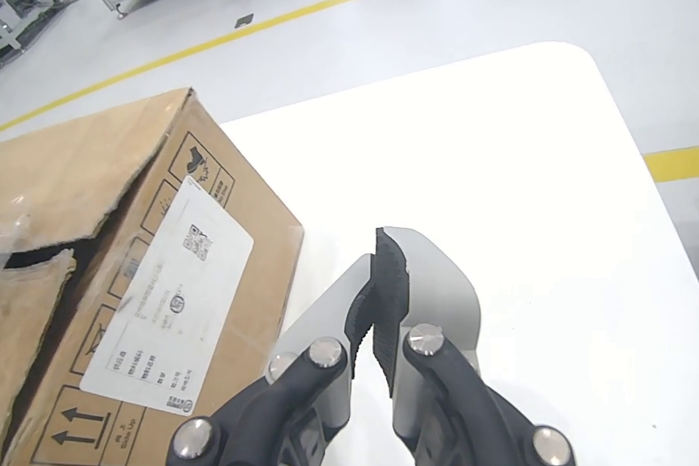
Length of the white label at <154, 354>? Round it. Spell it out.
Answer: thirteen centimetres
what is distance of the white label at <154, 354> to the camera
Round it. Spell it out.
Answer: twenty centimetres
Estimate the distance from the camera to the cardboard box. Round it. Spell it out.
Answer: eighteen centimetres
